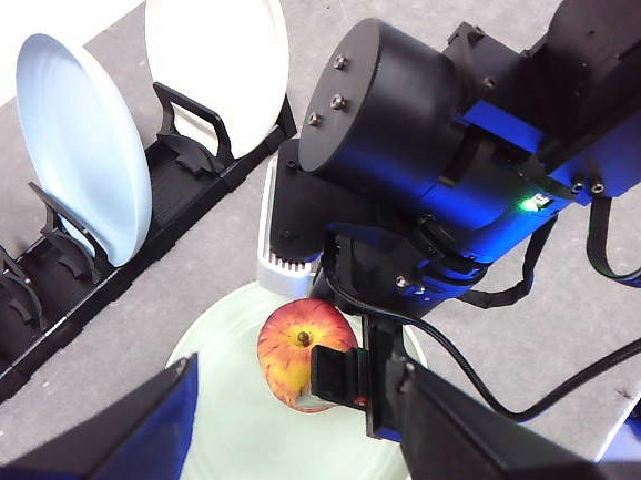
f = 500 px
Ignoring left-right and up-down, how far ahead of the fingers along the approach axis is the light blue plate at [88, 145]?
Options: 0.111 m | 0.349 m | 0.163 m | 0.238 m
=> 0.349 m
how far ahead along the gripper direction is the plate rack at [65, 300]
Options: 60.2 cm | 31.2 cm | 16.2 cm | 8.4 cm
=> 31.2 cm
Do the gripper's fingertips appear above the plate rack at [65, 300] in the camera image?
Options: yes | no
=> no
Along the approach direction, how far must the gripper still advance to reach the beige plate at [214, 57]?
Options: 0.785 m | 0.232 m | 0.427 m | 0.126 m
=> 0.427 m
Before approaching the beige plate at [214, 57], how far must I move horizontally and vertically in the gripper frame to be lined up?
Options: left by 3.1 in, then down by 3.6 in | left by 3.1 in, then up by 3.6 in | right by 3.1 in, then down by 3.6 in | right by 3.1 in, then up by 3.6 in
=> left by 3.1 in, then up by 3.6 in
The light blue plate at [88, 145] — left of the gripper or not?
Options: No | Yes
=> Yes
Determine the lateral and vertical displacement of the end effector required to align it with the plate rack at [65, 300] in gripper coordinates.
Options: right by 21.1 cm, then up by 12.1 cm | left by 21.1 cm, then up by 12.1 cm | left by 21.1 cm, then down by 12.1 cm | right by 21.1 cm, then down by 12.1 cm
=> left by 21.1 cm, then down by 12.1 cm
